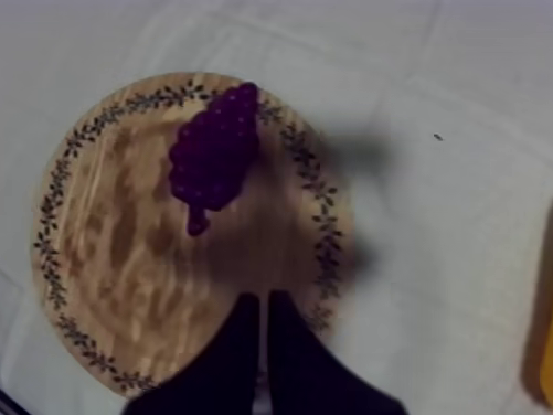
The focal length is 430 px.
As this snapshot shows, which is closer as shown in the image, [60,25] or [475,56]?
[475,56]

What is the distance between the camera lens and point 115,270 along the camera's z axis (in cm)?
37.6

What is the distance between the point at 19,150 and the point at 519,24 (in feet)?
1.784

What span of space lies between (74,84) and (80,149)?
0.075 metres

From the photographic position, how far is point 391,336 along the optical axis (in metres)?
0.348

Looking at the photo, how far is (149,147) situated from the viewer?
0.383m

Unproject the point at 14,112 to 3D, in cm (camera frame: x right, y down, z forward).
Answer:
(-29.1, -10.6, 40.5)

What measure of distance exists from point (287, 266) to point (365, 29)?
23.2cm

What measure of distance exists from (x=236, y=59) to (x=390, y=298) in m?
0.256

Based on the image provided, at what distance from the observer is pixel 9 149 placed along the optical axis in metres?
0.401

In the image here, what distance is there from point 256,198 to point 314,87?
0.112 meters

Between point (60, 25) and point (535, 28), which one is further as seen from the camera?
point (60, 25)

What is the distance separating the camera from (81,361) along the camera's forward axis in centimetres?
36.5

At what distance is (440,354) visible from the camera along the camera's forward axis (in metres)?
0.342

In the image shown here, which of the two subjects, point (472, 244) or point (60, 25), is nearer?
point (472, 244)

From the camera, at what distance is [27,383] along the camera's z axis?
37.5 cm

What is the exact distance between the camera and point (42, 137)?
398 millimetres

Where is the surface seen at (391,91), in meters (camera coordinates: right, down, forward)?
(0.103, -0.105, 0.368)

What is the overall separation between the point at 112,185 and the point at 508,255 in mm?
371

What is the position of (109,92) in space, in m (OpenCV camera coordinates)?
(-0.166, -0.115, 0.394)

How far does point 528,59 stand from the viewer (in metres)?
0.359
